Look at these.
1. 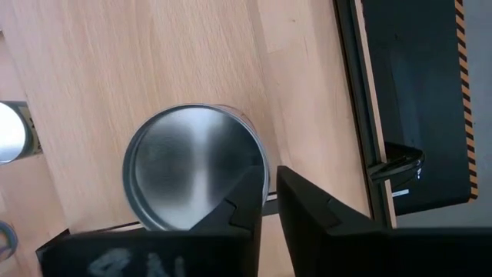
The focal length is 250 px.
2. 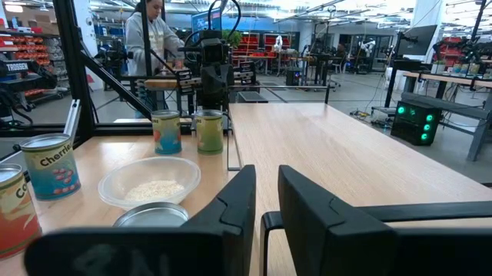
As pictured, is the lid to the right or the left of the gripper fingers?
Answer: left
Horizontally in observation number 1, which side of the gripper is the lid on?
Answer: left
